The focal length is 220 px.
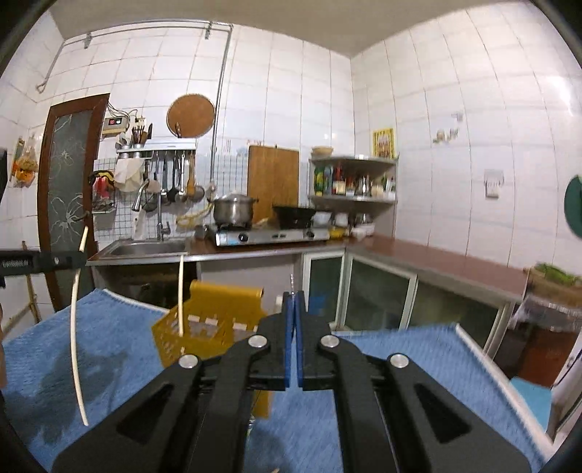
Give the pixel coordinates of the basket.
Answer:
[211, 320]

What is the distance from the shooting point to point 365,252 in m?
1.262

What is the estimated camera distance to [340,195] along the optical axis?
5.620ft

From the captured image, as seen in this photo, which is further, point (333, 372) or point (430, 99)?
point (430, 99)

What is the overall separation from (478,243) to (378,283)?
2.432ft

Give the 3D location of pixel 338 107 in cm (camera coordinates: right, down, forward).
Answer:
(46.7, -130.1, 191.2)

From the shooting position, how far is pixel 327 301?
57.26 inches

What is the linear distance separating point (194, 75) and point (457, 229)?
2230 mm

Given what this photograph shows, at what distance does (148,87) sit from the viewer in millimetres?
1137

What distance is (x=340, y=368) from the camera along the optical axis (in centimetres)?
6.3

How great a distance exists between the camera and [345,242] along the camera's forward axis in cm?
148.2

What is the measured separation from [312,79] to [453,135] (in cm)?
136.5

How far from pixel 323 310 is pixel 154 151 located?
1.581m

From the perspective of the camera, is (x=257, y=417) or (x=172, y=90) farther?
(x=172, y=90)

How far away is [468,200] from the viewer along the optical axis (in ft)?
3.645

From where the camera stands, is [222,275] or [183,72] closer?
[222,275]

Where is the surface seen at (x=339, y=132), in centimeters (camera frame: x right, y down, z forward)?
(45.7, -102.2, 195.1)

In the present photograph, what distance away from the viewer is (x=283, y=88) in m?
1.631
